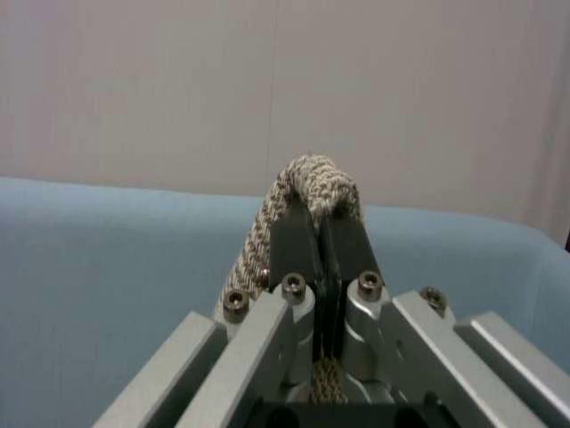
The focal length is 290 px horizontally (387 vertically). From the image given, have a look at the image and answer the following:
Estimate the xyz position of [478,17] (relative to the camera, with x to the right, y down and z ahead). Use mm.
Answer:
(459, -348, 663)

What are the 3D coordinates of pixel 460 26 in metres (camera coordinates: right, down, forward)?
(0.414, -0.331, 0.663)

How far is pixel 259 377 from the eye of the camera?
6.9cm

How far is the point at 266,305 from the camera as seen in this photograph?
0.084 m

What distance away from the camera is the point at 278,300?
0.283 ft

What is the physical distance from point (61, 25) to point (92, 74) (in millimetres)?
82

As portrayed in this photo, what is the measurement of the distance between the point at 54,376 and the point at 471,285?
0.830 m

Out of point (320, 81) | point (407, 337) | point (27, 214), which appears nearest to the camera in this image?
point (407, 337)

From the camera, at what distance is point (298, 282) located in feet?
0.317

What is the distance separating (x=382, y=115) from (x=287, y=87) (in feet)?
0.761

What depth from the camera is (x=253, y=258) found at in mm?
146

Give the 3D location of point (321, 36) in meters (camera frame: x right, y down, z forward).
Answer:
(0.086, -0.297, 0.631)

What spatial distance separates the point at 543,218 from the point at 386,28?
0.601m

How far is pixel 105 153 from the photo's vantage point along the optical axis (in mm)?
617

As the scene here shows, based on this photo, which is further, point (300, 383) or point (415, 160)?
point (415, 160)

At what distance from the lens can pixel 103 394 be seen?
21.22 inches

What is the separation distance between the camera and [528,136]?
0.734 metres

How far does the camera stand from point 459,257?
0.592m

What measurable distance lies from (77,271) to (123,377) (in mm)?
170

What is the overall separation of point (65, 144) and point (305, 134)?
51.7 centimetres

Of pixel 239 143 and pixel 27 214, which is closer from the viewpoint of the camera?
pixel 27 214

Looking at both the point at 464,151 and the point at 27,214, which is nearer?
the point at 27,214

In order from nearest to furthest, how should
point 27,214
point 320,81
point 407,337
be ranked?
point 407,337 < point 27,214 < point 320,81
